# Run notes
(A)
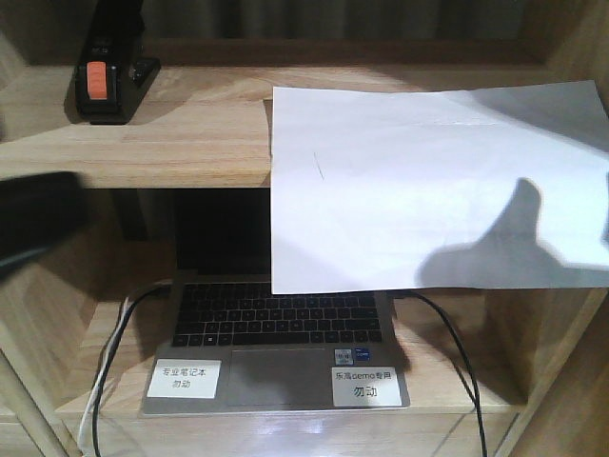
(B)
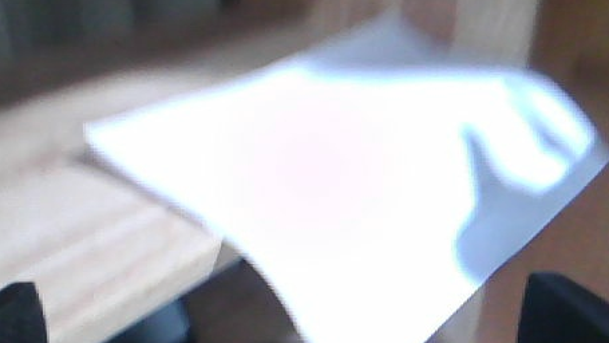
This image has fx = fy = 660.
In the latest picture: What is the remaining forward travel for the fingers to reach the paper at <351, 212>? about 22.1cm
